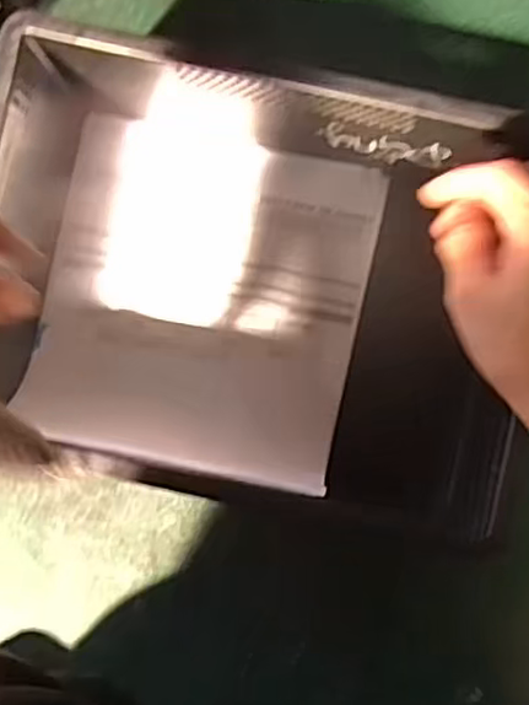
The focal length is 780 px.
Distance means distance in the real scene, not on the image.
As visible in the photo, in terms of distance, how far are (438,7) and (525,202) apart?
0.309 meters

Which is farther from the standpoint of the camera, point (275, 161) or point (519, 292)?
point (275, 161)

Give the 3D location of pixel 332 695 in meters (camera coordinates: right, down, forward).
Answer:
(0.045, 0.232, 0.514)

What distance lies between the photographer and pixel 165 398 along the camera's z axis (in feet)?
1.743

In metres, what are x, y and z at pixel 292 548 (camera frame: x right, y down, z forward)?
(0.020, 0.135, 0.530)

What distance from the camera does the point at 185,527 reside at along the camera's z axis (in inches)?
21.38

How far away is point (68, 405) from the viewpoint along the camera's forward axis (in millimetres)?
518

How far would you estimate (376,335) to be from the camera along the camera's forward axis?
541 millimetres

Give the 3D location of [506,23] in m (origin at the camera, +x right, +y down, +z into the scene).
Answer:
(0.176, -0.239, 0.564)

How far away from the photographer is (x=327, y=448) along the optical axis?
0.532 metres

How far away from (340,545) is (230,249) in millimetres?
221

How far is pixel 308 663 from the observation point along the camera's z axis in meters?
0.520

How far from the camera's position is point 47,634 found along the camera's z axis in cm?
54.2

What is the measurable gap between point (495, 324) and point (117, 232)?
32.4cm

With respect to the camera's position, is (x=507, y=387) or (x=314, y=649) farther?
(x=314, y=649)

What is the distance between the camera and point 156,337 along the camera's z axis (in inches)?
21.41

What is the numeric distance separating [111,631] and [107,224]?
28.7 cm

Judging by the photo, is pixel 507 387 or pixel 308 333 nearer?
pixel 507 387

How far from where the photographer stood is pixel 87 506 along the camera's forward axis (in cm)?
54.6

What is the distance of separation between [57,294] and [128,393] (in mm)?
89

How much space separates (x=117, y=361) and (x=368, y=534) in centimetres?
21.0
